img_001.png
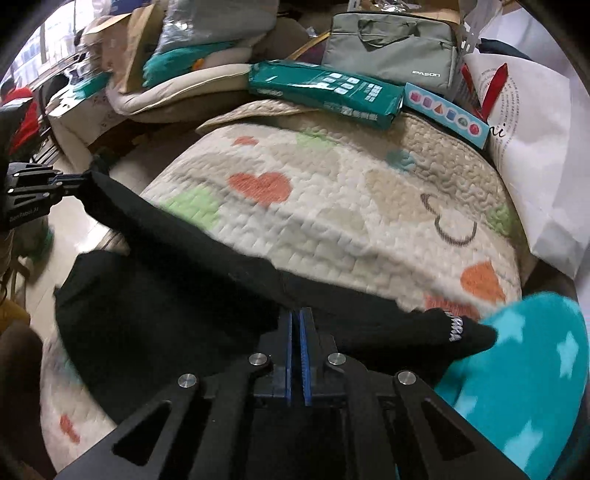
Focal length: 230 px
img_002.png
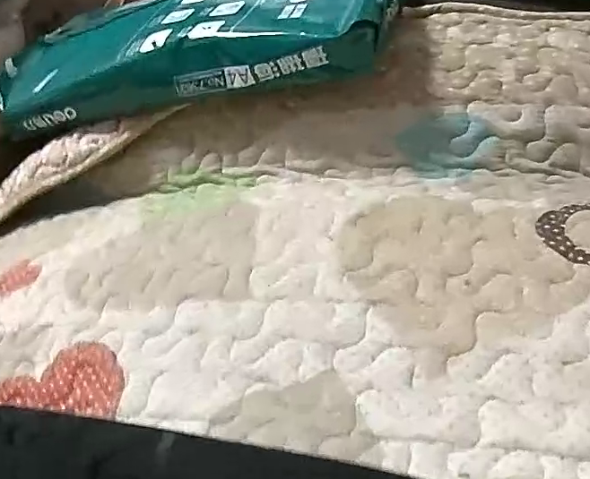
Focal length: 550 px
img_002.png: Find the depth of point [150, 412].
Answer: 225 millimetres
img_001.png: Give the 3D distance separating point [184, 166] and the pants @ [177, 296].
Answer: 242 millimetres
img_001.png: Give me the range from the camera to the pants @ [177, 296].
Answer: 214 millimetres
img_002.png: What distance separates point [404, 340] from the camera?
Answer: 223 millimetres
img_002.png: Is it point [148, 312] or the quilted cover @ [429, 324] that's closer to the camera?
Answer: the quilted cover @ [429, 324]
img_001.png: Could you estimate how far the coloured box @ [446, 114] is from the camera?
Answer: 323 millimetres
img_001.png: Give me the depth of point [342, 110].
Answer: 350 millimetres
